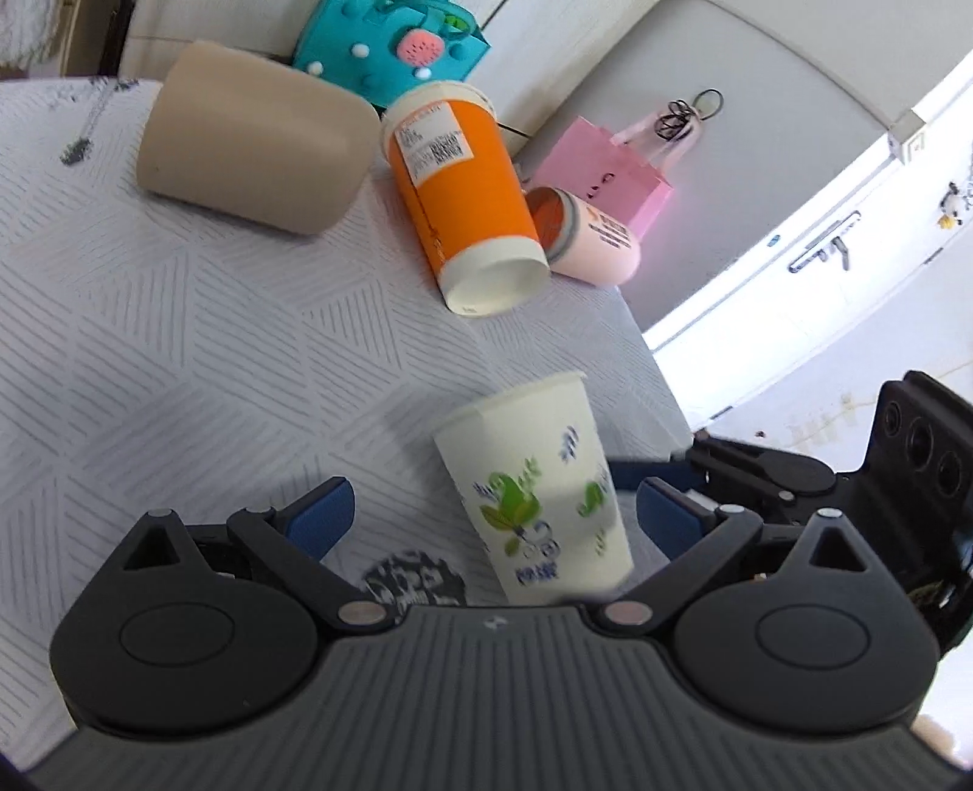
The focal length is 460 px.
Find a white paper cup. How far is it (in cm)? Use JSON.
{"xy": [522, 454], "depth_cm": 14.6}
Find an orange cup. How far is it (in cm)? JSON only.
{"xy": [444, 149], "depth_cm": 22.7}
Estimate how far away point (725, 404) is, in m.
1.557
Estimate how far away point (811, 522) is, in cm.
7.8
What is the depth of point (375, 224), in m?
0.248
